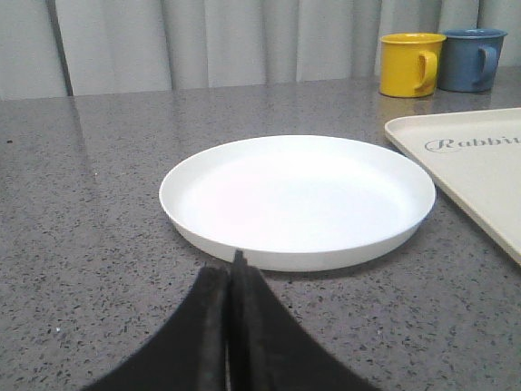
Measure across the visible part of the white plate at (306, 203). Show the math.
Real span ≈ 17.2 cm
Opposite edges: (161, 203), (433, 203)
Span in pixels = 433 − 161 = 272 px
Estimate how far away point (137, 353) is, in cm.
7.6
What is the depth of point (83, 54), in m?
0.658
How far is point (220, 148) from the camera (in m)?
0.387
